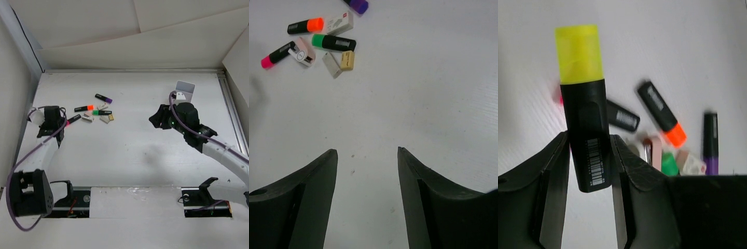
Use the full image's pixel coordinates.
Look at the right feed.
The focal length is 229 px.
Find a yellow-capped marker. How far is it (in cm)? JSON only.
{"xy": [581, 86], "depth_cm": 13.1}
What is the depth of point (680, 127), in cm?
31.7
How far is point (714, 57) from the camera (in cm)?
36.8
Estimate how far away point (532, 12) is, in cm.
21.7
